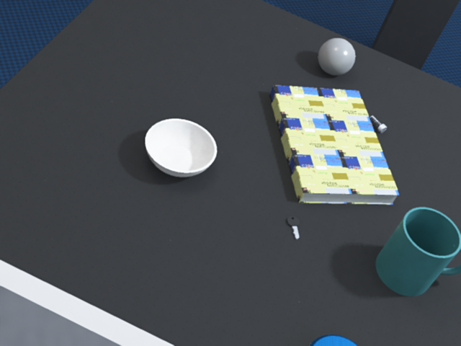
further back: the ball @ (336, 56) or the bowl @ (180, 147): the ball
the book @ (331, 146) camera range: 44.1 inches
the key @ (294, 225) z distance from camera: 40.3 inches
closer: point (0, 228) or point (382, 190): point (0, 228)
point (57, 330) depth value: 22.6 inches
